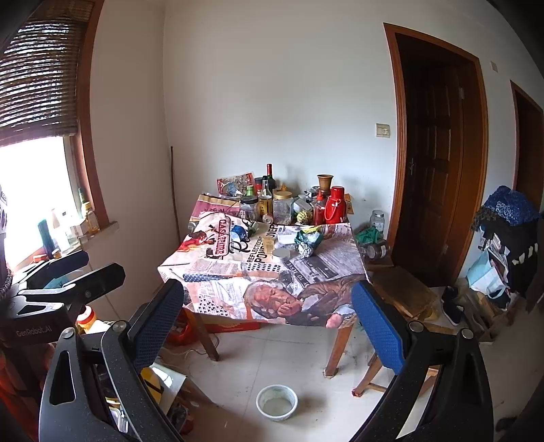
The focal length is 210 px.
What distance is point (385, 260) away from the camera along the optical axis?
44.27 inches

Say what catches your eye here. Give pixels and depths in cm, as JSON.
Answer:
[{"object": "round lid", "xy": [282, 253], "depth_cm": 77.9}, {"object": "table", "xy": [218, 269], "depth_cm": 74.3}, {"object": "red thermos", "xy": [337, 206], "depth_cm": 92.5}, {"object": "white bowl", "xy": [277, 403], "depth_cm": 78.5}]

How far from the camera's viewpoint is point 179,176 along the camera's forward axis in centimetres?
141.9

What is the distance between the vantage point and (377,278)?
99.7cm

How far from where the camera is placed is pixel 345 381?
863 millimetres

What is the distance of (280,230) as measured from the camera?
1013mm

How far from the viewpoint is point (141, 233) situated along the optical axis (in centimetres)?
115.7

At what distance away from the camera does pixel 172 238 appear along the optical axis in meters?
1.467

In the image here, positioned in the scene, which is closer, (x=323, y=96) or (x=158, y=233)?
(x=323, y=96)

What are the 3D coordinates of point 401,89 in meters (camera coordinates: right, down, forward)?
(0.811, -0.813, 0.861)

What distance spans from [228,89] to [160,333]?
1.384m

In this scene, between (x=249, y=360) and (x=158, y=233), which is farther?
(x=158, y=233)

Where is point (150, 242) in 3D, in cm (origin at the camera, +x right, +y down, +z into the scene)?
(-75.9, 11.8, 122.9)

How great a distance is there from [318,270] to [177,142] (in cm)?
126.5

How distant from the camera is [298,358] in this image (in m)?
1.065

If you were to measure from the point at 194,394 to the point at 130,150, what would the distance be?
136.9 cm

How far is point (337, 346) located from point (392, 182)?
39.84 inches

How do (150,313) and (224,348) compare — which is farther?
(224,348)
